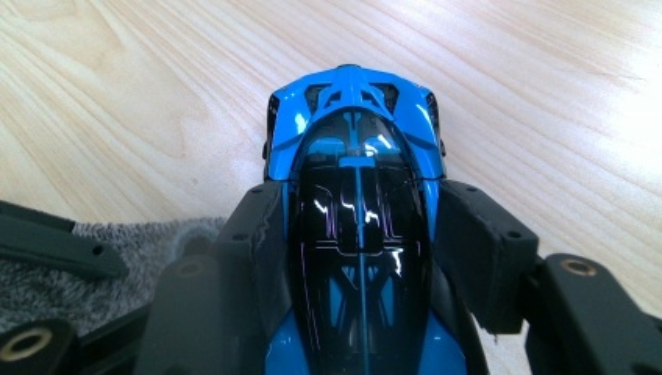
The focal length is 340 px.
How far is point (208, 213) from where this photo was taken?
14.0 cm

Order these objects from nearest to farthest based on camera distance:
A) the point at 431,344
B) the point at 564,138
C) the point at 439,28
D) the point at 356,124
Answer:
1. the point at 431,344
2. the point at 356,124
3. the point at 564,138
4. the point at 439,28

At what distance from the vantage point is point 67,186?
14.8cm

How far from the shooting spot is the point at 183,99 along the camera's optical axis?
0.553ft

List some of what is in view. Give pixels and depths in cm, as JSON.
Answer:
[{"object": "blue toy car", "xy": [355, 157], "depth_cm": 11.2}]

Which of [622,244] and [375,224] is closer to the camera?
[375,224]

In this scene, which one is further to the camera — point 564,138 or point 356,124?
point 564,138

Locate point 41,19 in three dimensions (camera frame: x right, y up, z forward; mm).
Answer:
(-171, 99, 200)

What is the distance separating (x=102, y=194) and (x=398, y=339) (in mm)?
135

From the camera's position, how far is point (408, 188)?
0.10 metres

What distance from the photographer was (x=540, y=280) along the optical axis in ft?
0.21

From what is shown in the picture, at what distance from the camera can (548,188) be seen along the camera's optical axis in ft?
0.46

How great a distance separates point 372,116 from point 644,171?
119 millimetres

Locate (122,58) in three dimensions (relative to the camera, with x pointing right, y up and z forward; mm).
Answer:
(-113, 70, 183)

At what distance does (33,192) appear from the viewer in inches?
5.80

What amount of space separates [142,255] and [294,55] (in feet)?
0.40

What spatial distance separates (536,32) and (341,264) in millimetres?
173

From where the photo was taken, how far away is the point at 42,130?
0.16m
